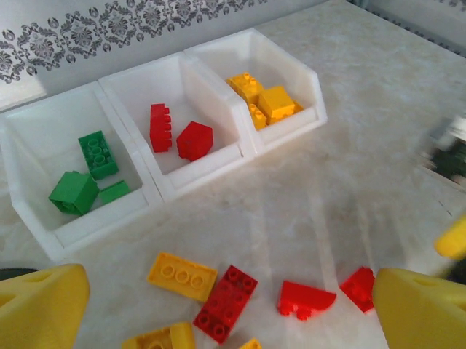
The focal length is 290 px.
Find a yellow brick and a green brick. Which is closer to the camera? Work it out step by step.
Yellow brick: pixel (186, 278), depth: about 28.3 cm
Green brick: pixel (100, 163), depth: about 34.9 cm
Comparison: 28.3 < 34.9
Closer: yellow brick
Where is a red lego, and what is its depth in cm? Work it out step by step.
Location: (220, 312)
Opposite edges: (207, 334), (244, 274)
Size in pixels = sqrt((244 - 207)^2 + (334 - 274)^2) = 70 px
Actual size: about 6.1 cm
Distance = focal length * actual size / size in pixels = 290 * 6.1 / 70 = 25.3 cm
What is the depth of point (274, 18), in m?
0.624
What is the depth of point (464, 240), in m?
0.225
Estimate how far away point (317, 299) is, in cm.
24.8
